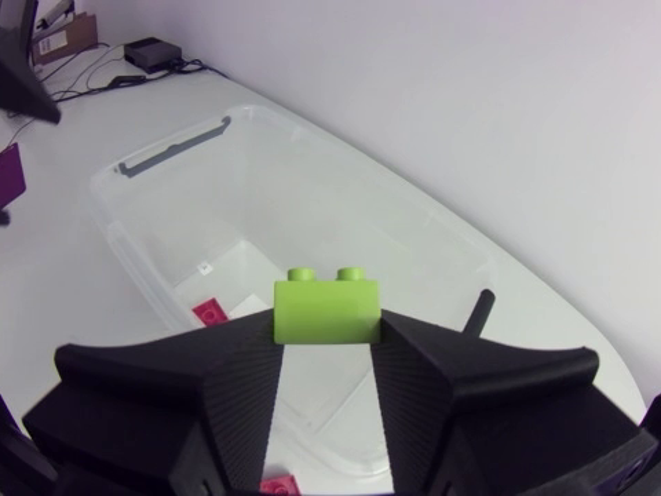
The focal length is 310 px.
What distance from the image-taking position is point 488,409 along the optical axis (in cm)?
3.9

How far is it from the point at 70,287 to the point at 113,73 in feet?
2.478

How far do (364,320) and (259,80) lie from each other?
72.7 centimetres

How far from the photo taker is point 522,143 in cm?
39.2

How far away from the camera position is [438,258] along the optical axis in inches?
9.50

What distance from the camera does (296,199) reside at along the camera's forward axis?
1.011 feet

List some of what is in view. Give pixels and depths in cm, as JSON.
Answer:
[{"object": "lime green brick", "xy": [327, 306], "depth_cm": 8.8}, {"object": "container", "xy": [165, 152], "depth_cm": 23.9}]

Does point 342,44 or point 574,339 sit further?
point 342,44

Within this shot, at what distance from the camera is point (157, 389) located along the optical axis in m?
0.036

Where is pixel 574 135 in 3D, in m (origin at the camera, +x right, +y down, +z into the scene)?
(0.351, -0.155, 0.326)

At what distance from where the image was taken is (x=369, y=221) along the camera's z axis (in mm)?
267

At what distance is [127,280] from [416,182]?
0.498m

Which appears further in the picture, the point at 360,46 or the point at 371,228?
the point at 360,46

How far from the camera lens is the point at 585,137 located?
0.315 metres

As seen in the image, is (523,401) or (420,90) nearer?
(523,401)

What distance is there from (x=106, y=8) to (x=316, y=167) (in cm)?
174.6

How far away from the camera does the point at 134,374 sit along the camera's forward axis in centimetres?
3.6

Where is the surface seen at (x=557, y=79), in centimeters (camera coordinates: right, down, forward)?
(31.3, -22.7, 29.9)
